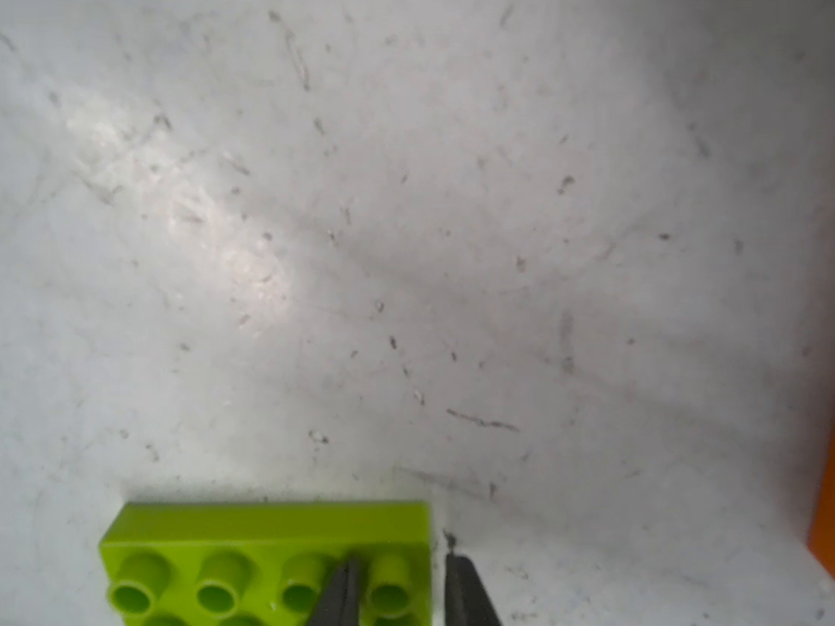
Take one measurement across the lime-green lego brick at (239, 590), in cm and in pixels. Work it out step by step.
Actual size ~ 5.9 cm
Edges: (108, 591), (431, 589)
Apparent size = sqrt((431 - 108)**2 + (591 - 589)**2) = 323 px
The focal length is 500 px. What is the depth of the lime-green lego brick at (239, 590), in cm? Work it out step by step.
Depth = focal length * actual size / apparent size = 500 * 5.9 / 323 = 9.1 cm
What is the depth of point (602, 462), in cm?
9.5
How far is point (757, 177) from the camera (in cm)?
7.6
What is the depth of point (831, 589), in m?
0.105
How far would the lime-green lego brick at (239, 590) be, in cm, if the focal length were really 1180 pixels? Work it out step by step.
Depth = focal length * actual size / apparent size = 1180 * 5.9 / 323 = 21.6 cm
